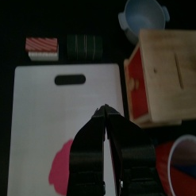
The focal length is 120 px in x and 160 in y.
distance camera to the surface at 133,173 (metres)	0.07
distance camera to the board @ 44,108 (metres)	0.32
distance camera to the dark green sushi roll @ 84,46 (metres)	0.35
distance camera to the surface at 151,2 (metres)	0.43
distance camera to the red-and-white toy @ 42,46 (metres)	0.33
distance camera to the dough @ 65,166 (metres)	0.30
